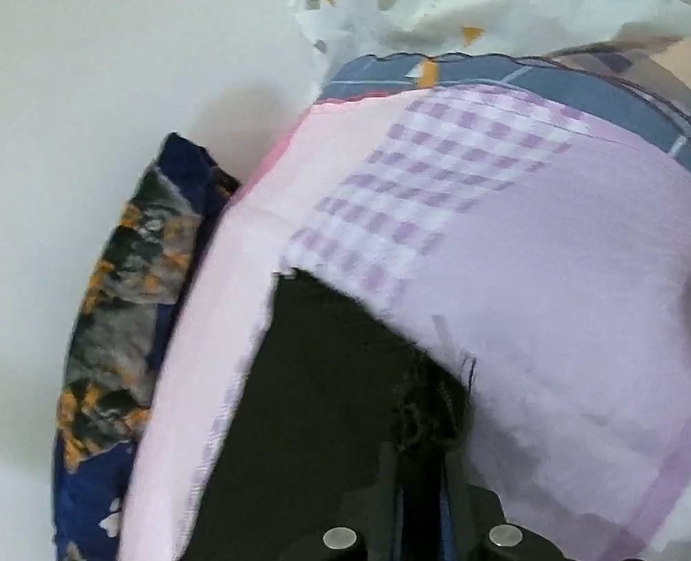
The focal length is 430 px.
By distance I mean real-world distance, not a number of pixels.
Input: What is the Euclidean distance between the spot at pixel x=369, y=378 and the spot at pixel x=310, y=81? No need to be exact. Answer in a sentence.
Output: The distance separating the spot at pixel x=369, y=378 and the spot at pixel x=310, y=81 is roughly 60 cm.
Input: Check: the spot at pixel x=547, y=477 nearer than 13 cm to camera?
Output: yes
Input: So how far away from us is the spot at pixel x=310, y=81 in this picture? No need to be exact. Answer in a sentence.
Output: The spot at pixel x=310, y=81 appears at a camera distance of 64 cm.
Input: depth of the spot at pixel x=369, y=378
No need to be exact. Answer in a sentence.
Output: The camera is separated from the spot at pixel x=369, y=378 by 17 cm.
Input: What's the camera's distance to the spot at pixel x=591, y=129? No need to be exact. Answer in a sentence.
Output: The picture puts the spot at pixel x=591, y=129 at a depth of 20 cm.
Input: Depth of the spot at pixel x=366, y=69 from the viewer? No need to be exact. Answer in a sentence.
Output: As far as I can tell, the spot at pixel x=366, y=69 is 48 cm from the camera.
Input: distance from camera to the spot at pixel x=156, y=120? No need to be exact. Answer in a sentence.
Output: The distance between the lens and the spot at pixel x=156, y=120 is 56 cm.
